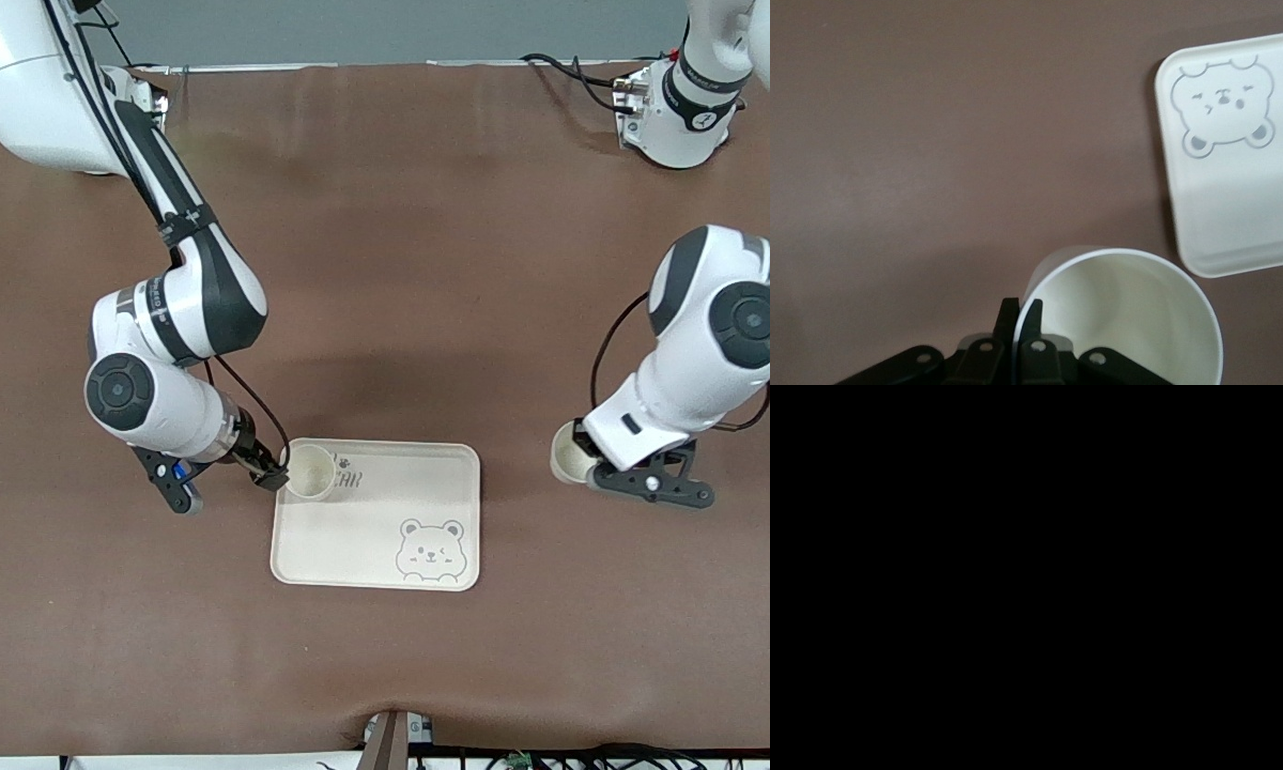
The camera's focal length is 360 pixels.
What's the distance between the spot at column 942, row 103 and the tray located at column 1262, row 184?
0.324 m.
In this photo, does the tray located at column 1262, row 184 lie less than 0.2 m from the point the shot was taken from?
No.
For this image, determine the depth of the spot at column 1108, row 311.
0.204 m.
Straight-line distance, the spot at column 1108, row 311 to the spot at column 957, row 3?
0.304 m.
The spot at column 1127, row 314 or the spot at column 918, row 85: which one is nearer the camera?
The spot at column 1127, row 314.
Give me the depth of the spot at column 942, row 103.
0.346 m.
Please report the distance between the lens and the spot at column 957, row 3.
0.342 m.
